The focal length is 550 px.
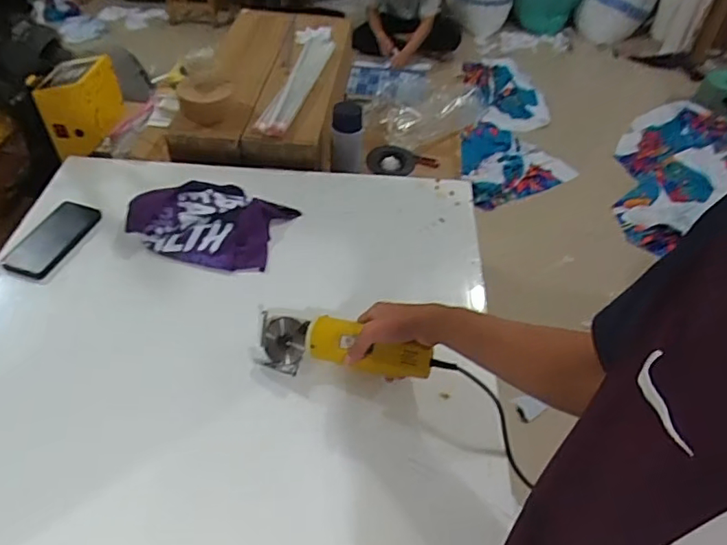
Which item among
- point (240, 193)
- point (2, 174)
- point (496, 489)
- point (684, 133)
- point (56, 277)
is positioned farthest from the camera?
point (684, 133)

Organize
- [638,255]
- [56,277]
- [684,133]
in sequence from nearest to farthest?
[56,277]
[638,255]
[684,133]

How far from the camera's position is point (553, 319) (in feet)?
5.950

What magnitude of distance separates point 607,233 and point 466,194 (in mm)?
1374

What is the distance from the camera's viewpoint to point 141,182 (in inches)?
41.14

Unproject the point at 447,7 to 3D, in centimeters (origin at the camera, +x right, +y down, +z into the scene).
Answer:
(39.3, -123.6, 257.6)

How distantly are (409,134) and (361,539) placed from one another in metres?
0.868

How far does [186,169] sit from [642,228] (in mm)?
1708

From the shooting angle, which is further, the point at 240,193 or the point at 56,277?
the point at 240,193

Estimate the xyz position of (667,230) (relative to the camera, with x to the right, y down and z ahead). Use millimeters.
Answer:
(1127, -154, 2050)

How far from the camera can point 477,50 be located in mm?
2677

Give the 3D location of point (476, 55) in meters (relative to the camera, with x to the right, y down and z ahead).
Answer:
(0.546, -1.051, 2.667)

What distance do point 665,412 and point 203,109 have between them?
995 mm

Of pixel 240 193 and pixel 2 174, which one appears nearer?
pixel 240 193

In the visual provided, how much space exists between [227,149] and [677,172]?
193.4 centimetres

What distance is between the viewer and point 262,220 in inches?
37.38

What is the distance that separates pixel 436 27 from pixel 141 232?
82.95 inches

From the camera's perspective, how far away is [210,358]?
0.777m

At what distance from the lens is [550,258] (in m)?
2.035

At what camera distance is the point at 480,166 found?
2.154 meters

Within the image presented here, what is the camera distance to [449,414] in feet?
2.398

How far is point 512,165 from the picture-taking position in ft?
7.295

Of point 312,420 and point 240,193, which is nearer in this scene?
point 312,420
